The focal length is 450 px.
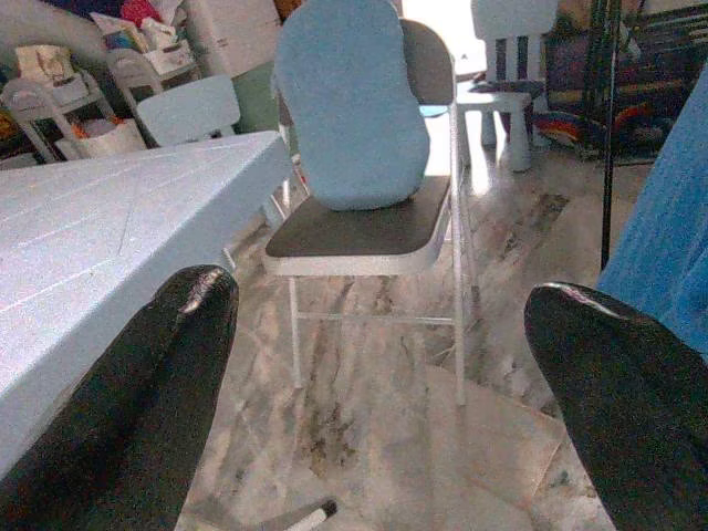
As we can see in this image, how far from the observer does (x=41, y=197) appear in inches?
21.99

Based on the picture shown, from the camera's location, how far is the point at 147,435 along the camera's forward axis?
63 mm

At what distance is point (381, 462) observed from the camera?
0.932 m

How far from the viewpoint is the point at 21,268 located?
371 millimetres

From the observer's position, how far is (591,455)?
80mm

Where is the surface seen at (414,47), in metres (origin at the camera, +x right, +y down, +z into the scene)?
(0.112, -0.435, 0.904)

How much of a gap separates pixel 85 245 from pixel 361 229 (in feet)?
1.920

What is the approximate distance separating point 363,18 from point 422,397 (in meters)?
0.827

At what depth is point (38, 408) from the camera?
0.831ft

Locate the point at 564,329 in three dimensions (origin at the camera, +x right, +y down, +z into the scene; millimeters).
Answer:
(41, 13, 89)

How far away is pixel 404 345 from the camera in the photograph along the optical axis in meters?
1.173

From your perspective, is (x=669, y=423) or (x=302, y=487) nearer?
(x=669, y=423)

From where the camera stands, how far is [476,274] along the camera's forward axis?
1277 mm

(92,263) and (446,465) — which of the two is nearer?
(92,263)

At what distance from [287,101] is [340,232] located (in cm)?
32.2

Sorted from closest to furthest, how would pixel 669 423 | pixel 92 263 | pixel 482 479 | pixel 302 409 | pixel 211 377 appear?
pixel 669 423, pixel 211 377, pixel 92 263, pixel 482 479, pixel 302 409

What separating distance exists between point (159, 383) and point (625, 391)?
0.071 meters

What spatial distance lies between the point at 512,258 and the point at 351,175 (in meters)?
0.637

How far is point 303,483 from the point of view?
0.933 m

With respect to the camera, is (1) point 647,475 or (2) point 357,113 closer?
(1) point 647,475

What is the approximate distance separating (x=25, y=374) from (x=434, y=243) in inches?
26.70

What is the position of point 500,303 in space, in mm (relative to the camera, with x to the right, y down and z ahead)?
(383, 108, 1214)

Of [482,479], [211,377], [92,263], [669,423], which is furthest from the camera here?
[482,479]
